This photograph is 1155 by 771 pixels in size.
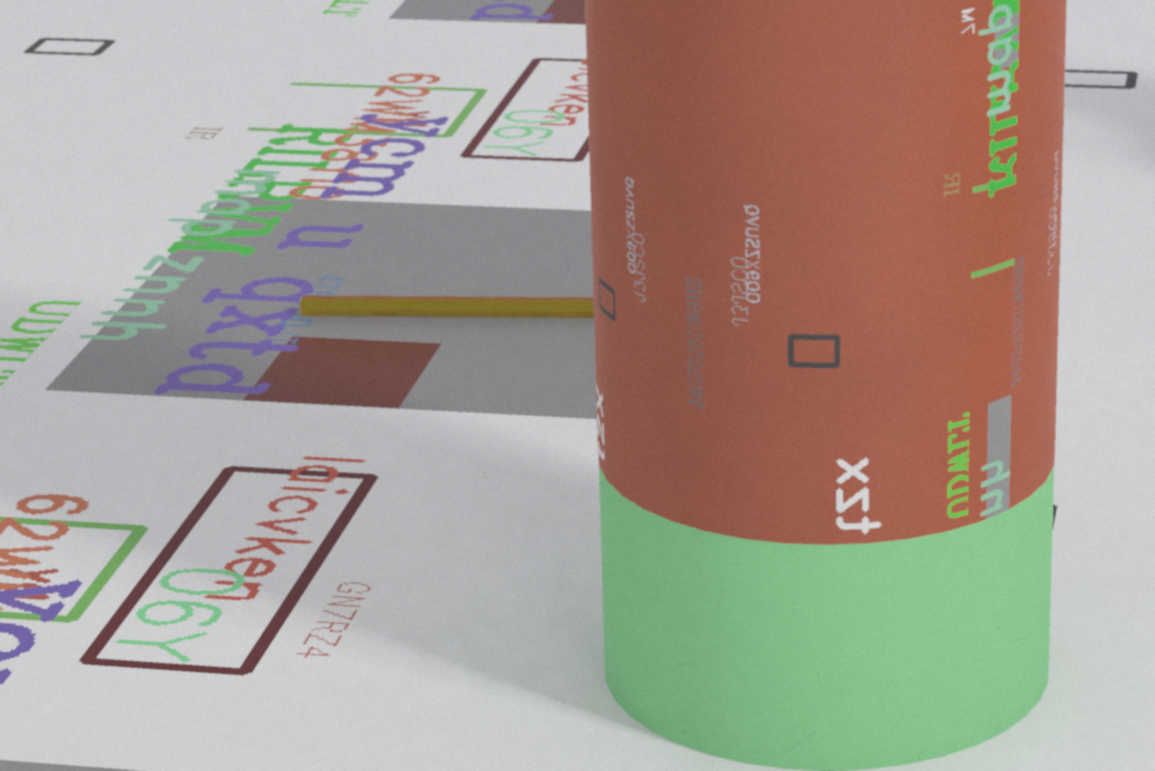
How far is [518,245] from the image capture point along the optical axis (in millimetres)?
788

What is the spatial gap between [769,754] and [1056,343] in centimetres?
8.1

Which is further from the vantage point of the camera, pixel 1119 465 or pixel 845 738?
pixel 1119 465

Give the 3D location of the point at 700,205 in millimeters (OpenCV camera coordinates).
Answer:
(19, -27, 520)

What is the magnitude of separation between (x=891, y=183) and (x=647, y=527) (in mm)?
74

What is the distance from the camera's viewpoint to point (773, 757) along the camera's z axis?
1.804 feet

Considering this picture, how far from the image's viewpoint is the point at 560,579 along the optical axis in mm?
619

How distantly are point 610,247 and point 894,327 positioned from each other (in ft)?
0.161

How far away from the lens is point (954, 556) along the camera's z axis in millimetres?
540

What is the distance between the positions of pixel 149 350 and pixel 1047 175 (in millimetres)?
260

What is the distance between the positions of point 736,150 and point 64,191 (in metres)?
0.354

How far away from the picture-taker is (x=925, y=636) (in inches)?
21.38

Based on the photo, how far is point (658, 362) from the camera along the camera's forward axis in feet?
1.758

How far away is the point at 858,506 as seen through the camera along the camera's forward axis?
53.2 centimetres

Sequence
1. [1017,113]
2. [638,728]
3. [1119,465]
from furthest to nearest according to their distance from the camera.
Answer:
1. [1119,465]
2. [638,728]
3. [1017,113]

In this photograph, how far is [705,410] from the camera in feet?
1.746

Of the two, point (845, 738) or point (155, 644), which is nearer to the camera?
point (845, 738)

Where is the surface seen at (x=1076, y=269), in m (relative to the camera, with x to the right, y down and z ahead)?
(0.111, -0.026, 0.762)

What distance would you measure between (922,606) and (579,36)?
43.1cm

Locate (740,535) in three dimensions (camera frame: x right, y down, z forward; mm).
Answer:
(26, 24, 537)

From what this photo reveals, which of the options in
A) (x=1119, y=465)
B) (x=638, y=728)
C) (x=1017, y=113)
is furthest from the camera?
(x=1119, y=465)

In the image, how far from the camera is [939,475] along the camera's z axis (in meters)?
0.533

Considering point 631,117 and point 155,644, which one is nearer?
point 631,117
